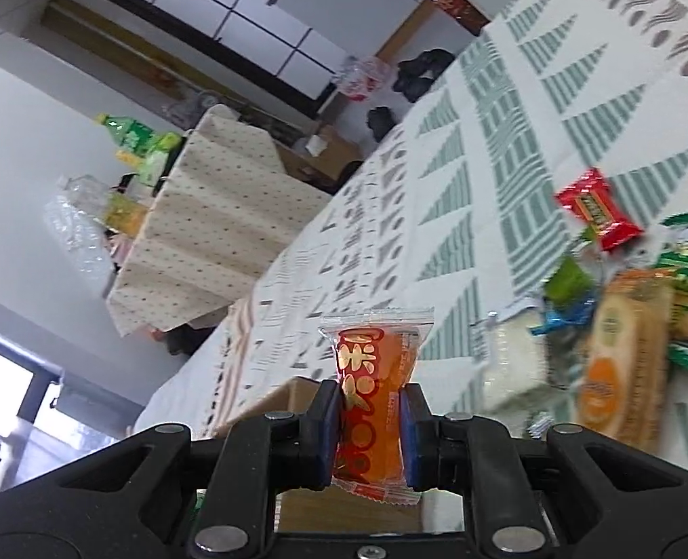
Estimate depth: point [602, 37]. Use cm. 33.9 cm
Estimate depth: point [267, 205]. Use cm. 107.5 cm
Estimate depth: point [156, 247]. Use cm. 98.0 cm
